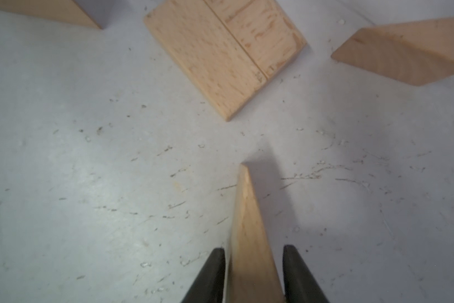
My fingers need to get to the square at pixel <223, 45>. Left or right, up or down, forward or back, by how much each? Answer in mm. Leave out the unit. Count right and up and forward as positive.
-16, +90, +46
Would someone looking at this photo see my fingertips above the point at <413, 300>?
yes
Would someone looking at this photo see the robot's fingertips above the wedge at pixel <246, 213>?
no
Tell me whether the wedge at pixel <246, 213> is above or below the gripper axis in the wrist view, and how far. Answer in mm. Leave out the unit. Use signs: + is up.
+26
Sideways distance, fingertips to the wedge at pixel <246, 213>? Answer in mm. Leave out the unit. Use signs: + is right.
-3
